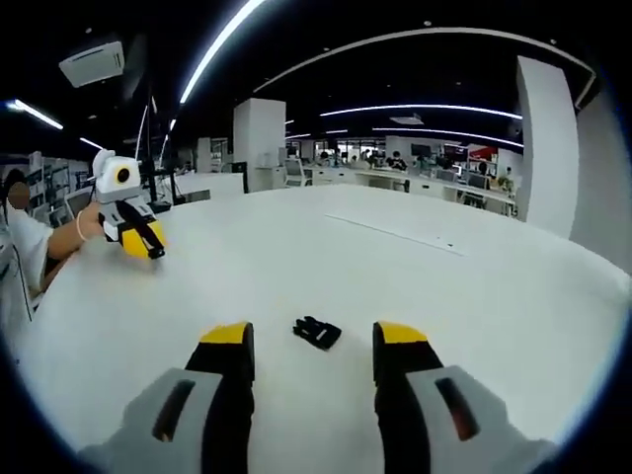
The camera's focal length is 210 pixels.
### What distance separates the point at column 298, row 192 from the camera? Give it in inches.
Around 29.9 in.

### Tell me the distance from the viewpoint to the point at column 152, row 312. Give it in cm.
Around 13.3 cm.

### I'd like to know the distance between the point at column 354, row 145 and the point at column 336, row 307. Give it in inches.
Around 221.2 in.

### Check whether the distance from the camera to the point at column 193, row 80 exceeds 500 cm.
No.

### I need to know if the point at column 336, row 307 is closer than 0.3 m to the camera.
Yes.

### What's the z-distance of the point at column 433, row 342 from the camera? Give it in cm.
Around 11.5 cm.

